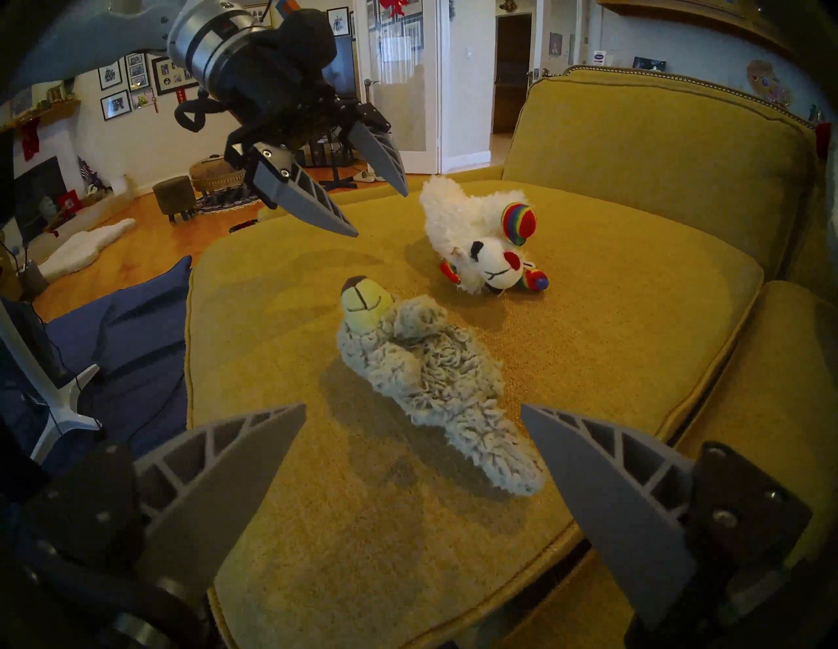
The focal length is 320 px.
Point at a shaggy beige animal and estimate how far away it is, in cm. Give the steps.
Position in the image: (421, 367)
Edges: (342, 291), (536, 457)
Size in the image = √((536 - 342)² + (457 - 291)²) = 255 px
Actual size ≈ 13.4 cm
Distance = focal length · actual size / size in the image = 320 · 13.4 / 255 = 16.8 cm
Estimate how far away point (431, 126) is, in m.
3.09
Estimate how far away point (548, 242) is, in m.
0.35
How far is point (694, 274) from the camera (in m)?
0.30
